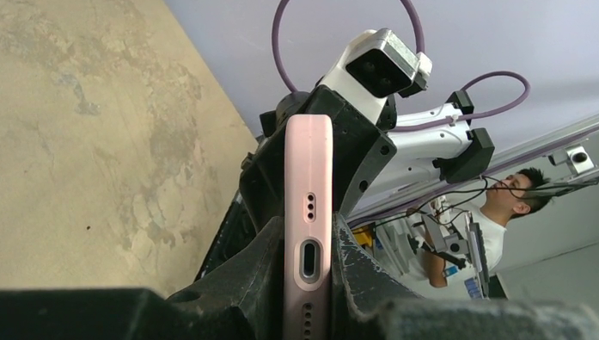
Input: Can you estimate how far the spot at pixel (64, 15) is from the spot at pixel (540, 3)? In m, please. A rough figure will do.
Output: approximately 0.79 m
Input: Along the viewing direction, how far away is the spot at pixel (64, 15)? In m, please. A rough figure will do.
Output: approximately 0.48 m
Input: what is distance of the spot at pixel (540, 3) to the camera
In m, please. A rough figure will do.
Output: approximately 0.66 m
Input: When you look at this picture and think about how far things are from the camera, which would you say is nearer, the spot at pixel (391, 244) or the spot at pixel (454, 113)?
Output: the spot at pixel (454, 113)
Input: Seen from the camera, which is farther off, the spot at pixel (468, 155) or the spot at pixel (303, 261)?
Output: the spot at pixel (468, 155)
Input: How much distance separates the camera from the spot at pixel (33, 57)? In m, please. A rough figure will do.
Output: approximately 0.42 m
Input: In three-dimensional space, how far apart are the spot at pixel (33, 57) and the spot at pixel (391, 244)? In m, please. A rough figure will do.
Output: approximately 1.38 m
